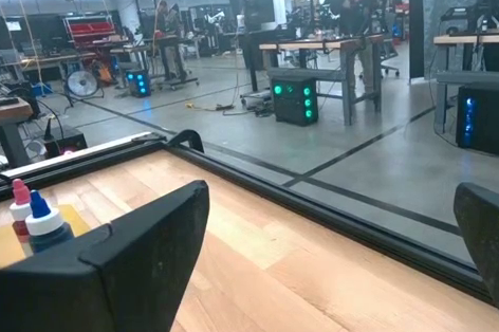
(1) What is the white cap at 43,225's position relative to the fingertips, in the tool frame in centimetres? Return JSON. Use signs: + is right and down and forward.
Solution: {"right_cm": -25.5, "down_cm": 12.6, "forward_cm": 17.7}
